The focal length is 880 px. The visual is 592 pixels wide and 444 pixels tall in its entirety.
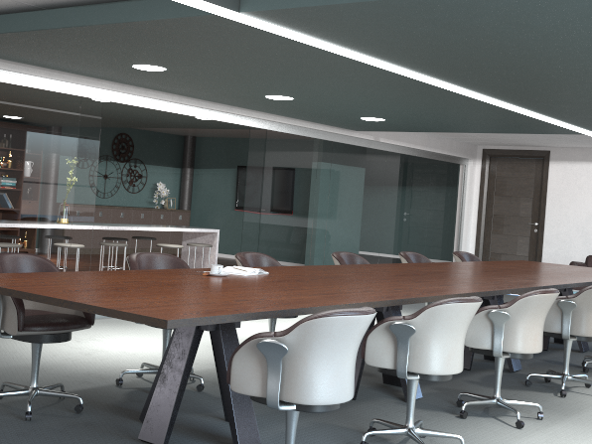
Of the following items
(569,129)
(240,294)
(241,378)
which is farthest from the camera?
(569,129)

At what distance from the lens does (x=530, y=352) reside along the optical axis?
4896 millimetres

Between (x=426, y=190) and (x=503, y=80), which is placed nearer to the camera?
(x=503, y=80)

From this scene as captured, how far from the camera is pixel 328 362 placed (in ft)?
10.7

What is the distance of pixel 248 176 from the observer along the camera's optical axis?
9169 mm

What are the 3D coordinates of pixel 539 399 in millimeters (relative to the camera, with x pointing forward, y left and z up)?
(5665, -1547, -1128)

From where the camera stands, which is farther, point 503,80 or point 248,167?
point 248,167

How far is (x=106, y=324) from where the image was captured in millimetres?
7319

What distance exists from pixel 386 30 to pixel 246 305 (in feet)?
5.54

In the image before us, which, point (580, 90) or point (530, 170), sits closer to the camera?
point (580, 90)

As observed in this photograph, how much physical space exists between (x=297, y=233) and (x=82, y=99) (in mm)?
3387

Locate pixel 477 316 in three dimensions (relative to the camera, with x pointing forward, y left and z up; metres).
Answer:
(4.92, -1.00, -0.52)

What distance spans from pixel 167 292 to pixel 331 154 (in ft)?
22.1

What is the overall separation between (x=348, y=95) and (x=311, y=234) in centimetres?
320

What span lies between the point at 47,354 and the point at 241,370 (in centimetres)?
293

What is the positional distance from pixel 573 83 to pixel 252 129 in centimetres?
411

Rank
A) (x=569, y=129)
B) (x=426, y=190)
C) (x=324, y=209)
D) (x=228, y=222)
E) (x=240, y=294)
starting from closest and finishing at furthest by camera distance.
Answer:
(x=240, y=294) < (x=569, y=129) < (x=324, y=209) < (x=426, y=190) < (x=228, y=222)

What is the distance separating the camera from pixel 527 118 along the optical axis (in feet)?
25.9

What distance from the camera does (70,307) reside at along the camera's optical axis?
328 centimetres

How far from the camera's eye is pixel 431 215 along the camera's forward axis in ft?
41.2

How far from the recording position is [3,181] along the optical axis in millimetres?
6730

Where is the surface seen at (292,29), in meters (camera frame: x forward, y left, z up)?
(4.57, 0.02, 1.00)

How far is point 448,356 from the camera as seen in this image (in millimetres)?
4056
